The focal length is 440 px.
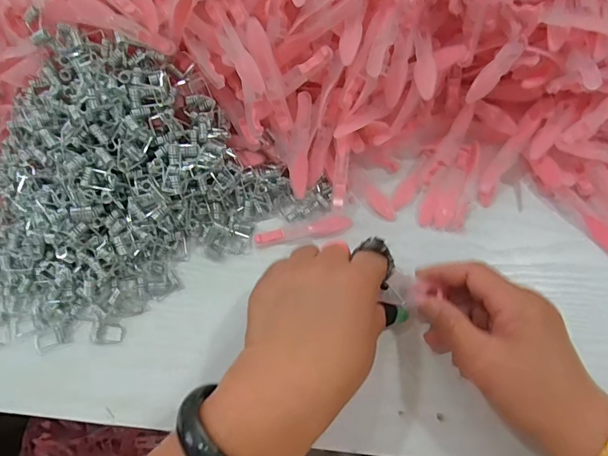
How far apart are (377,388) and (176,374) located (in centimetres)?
14.4

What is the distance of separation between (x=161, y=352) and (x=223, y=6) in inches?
10.10

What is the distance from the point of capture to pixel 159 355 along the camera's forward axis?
32.0cm

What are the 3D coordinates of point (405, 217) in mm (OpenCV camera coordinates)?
(82, -9, 355)

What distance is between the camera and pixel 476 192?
0.35 meters

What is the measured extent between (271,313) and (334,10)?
0.706ft

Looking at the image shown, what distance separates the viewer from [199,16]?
32.6 centimetres

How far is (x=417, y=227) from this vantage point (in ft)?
1.15

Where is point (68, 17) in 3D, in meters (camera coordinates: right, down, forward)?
(-0.174, -0.155, 0.326)

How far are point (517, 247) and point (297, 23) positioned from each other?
0.784ft

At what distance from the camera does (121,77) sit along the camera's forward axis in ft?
1.03

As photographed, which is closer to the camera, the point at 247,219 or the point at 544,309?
the point at 544,309

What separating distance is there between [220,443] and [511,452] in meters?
0.20

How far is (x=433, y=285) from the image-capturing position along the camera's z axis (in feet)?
1.01

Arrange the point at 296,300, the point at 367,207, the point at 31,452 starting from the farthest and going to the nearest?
the point at 31,452, the point at 367,207, the point at 296,300

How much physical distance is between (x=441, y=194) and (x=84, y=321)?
29.3cm

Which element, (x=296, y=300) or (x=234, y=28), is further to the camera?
(x=234, y=28)

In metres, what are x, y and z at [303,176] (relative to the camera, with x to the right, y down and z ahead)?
(0.000, -0.039, 0.337)

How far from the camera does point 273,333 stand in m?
0.24

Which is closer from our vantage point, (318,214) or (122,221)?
(122,221)

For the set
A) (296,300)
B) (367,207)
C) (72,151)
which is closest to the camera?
(296,300)

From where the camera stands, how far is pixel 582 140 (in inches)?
13.13

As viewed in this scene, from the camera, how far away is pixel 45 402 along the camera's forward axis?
310 millimetres
